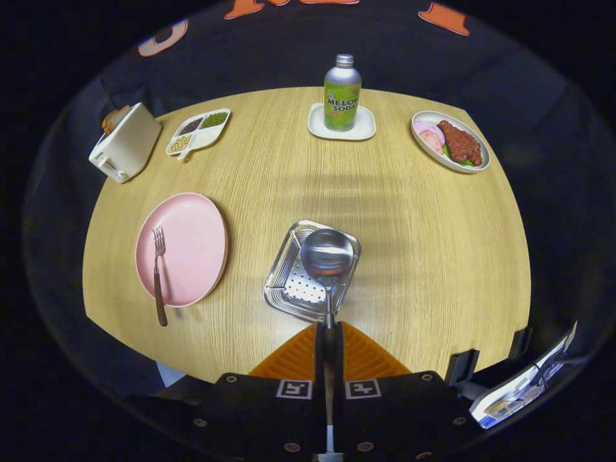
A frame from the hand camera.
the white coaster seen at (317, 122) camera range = 37.8 centimetres
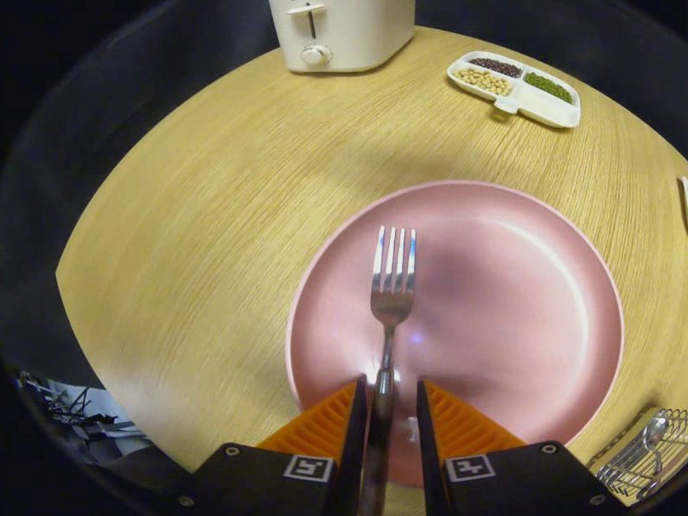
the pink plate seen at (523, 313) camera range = 14.5 centimetres
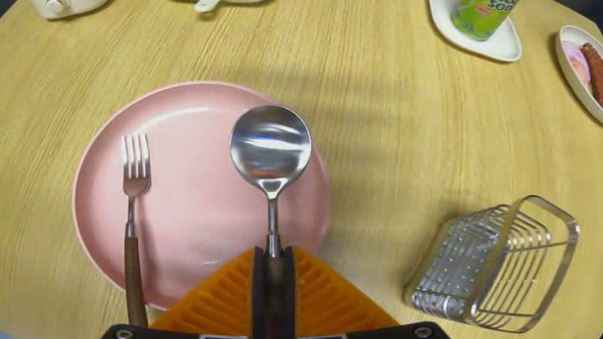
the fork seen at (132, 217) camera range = 22.6 centimetres
